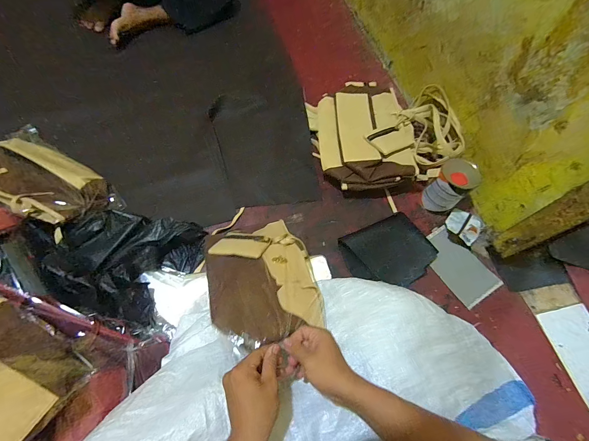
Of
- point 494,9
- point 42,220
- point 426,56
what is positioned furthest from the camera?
point 426,56

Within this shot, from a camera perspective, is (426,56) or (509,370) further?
(426,56)

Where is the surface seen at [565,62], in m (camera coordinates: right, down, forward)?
(0.559, -0.325, 0.615)

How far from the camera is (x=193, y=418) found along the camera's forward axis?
41.4 centimetres

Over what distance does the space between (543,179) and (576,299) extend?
0.366 meters

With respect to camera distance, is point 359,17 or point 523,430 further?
point 359,17

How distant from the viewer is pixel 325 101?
979 millimetres

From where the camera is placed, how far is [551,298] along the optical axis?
789 mm

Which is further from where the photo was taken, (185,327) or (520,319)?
(520,319)

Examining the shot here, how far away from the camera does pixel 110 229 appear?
2.298 ft

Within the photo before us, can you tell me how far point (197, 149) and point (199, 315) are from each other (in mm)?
531

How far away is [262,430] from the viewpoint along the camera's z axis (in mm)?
347

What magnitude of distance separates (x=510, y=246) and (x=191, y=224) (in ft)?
2.714

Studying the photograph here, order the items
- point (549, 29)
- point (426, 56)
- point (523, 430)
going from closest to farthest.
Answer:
point (523, 430), point (549, 29), point (426, 56)

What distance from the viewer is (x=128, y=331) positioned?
60.4cm

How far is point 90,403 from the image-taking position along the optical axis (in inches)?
18.64

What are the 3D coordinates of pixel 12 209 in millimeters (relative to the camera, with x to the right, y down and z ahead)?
(-683, -26, 678)

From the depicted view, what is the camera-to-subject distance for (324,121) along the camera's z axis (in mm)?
941

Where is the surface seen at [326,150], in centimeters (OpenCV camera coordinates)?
(9.9, -21.3, 88.3)

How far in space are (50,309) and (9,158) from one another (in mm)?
542

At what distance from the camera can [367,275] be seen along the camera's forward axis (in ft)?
2.511

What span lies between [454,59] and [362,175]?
0.461m

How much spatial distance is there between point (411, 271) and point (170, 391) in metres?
0.604
